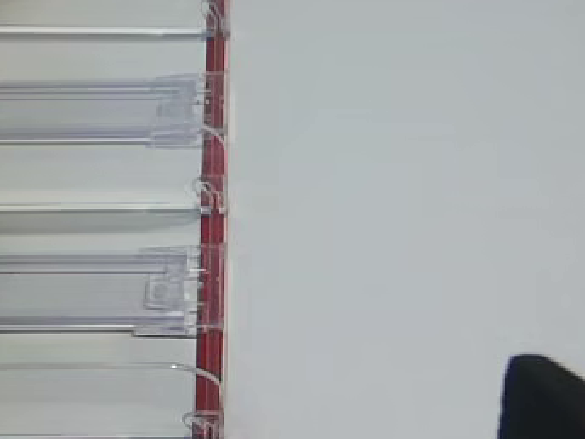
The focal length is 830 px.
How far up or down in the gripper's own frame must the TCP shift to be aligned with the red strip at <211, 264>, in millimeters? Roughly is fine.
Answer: 75 mm down.
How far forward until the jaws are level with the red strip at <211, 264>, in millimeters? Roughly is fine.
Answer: About 207 mm.
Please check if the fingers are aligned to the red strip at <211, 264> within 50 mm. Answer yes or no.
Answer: No.
